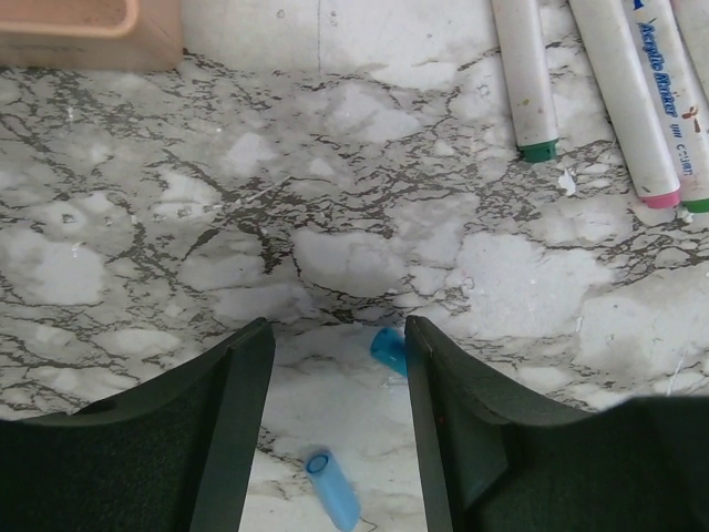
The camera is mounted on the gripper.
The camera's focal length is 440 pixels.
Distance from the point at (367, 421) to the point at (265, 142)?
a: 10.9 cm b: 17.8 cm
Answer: a
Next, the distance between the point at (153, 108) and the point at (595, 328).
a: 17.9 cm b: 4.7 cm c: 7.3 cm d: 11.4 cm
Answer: a
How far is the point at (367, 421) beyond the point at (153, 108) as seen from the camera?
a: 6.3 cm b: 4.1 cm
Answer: b
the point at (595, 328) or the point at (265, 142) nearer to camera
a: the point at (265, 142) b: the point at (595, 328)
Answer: a
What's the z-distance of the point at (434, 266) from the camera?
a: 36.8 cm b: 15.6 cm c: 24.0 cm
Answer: b
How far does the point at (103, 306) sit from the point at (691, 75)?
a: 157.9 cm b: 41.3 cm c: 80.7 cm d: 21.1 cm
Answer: d
